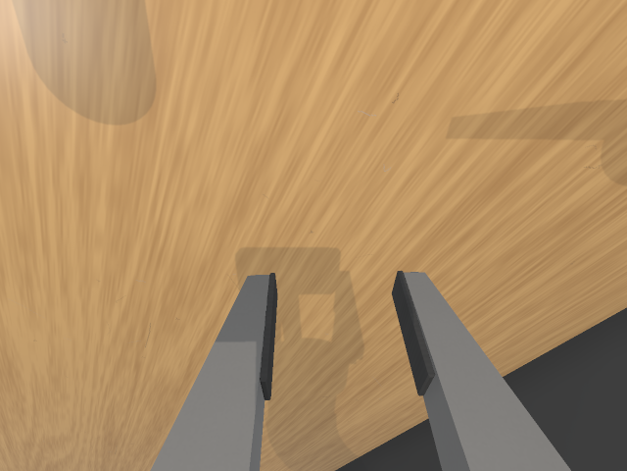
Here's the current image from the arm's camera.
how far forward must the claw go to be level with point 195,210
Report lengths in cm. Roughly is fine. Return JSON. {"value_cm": 12}
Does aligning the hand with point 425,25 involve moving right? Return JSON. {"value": true}
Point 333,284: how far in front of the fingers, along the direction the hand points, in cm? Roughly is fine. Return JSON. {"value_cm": 11}
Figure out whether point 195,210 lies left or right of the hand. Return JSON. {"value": "left"}
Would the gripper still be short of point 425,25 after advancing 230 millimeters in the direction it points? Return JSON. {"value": false}
